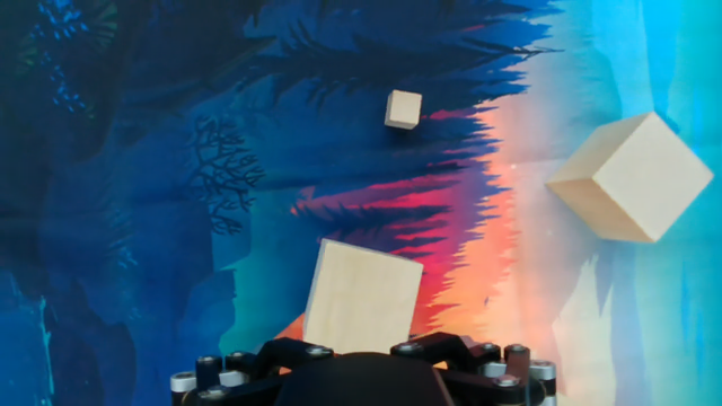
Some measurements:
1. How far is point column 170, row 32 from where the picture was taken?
Approximately 33.6 centimeters.
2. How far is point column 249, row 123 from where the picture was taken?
Approximately 34.2 centimeters.
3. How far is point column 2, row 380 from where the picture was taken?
Approximately 32.3 centimeters.
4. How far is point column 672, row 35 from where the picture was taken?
Approximately 38.3 centimeters.
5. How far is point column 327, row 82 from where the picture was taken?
Approximately 34.9 centimeters.
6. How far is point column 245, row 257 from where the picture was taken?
Approximately 34.2 centimeters.
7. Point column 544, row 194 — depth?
36.9 centimeters, roughly.
